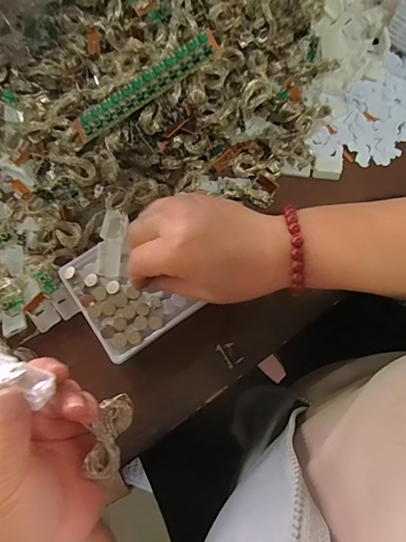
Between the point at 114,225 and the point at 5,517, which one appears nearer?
the point at 5,517

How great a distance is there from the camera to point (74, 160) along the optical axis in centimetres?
36.0

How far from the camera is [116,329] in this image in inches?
12.65

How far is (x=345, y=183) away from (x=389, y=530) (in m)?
0.29

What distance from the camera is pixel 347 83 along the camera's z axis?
1.340 ft

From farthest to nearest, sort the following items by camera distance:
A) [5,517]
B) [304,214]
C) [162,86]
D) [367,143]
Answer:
[367,143], [162,86], [304,214], [5,517]

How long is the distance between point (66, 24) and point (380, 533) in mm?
470

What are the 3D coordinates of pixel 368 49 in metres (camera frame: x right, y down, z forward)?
(0.179, -0.239, 0.435)

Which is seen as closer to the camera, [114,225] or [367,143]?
[114,225]

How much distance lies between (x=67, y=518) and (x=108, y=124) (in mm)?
273

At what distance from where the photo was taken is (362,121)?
1.314 feet

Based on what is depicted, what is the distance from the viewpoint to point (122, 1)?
1.200 ft

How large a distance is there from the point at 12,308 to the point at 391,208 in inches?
11.87

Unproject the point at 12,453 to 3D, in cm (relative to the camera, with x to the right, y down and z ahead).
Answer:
(-9.9, 9.6, 21.0)

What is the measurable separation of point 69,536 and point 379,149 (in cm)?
40.3

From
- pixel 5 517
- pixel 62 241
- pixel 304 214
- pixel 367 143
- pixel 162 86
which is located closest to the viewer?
pixel 5 517

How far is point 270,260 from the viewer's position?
0.858 ft

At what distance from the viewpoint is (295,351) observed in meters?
0.55

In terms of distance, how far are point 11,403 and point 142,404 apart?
0.452 feet

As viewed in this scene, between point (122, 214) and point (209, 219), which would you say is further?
point (122, 214)

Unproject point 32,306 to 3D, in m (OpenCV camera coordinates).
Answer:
(-0.141, 0.030, 0.334)

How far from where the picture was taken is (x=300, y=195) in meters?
0.39

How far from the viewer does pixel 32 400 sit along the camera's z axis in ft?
0.72
